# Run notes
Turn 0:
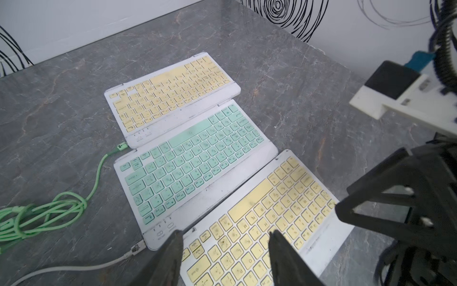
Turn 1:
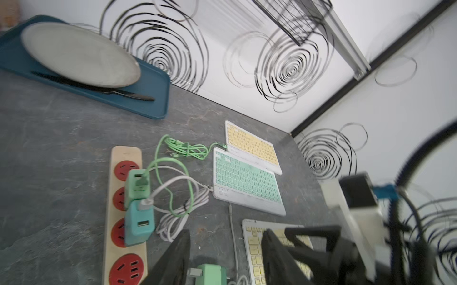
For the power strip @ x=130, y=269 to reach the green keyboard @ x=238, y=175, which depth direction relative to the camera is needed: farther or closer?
Farther.
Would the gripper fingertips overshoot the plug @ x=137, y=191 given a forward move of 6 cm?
No.
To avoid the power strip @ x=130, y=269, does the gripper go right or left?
Right.
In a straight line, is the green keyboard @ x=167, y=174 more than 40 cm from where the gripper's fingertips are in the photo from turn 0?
No.
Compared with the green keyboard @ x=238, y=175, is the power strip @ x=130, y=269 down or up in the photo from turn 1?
Down.
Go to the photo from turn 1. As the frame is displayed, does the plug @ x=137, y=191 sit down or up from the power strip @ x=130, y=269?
Up.
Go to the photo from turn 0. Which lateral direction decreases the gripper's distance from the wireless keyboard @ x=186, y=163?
Left.
